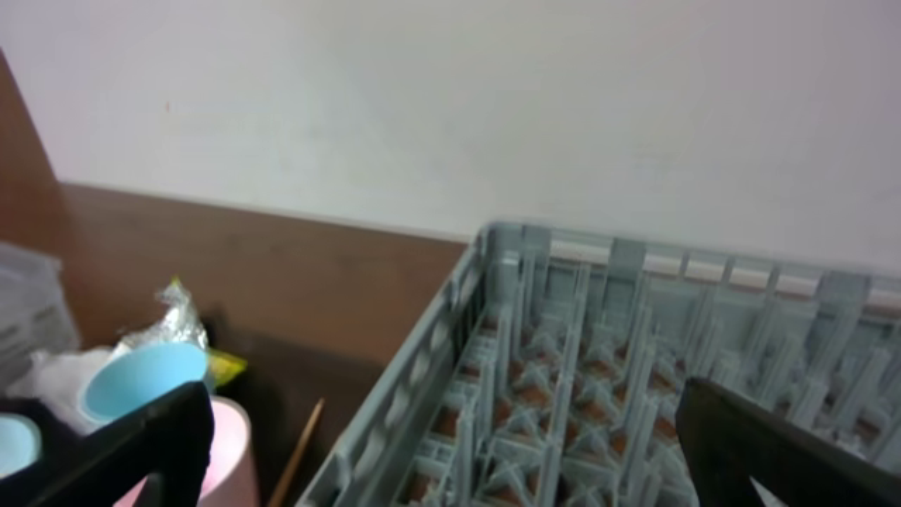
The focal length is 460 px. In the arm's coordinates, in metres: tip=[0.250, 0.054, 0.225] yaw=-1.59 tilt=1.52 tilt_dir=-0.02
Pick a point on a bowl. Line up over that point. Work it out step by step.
Bowl: at (26, 448)
Going straight down, the gripper lands: below the picture
Offset right in the picture: about -0.290 m
Offset up in the picture: about 0.142 m
Picture right, in the arm's axes = (cos(yaw), sin(yaw)) = (cos(-1.59), sin(-1.59)) = (-0.019, -1.000)
Picture up, in the arm's axes = (-sin(yaw), cos(yaw)) = (1.000, -0.019)
Move = offset right * picture right + offset up * picture up = -0.290 * (-0.019, -1.000) + 0.142 * (1.000, -0.019) = (0.148, 0.287) m
Target = tip + move = (0.250, 0.054) + (0.148, 0.287) = (0.398, 0.341) m
Length of the move = sqrt(0.148^2 + 0.287^2) = 0.323 m
Lined up before the move (within 0.02 m)? 0.323 >= 0.02, so no
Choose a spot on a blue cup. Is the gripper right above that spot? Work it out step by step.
Blue cup: at (164, 365)
Going straight down, the gripper lands: below the picture
Offset right in the picture: about -0.217 m
Offset up in the picture: about 0.196 m
Picture right, in the arm's axes = (cos(yaw), sin(yaw)) = (cos(-1.59), sin(-1.59)) = (-0.019, -1.000)
Picture up, in the arm's axes = (-sin(yaw), cos(yaw)) = (1.000, -0.019)
Move = offset right * picture right + offset up * picture up = -0.217 * (-0.019, -1.000) + 0.196 * (1.000, -0.019) = (0.200, 0.213) m
Target = tip + move = (0.250, 0.054) + (0.200, 0.213) = (0.450, 0.267) m
Length of the move = sqrt(0.200^2 + 0.213^2) = 0.292 m
Lined up (within 0.02 m)? 0.292 >= 0.02, so no
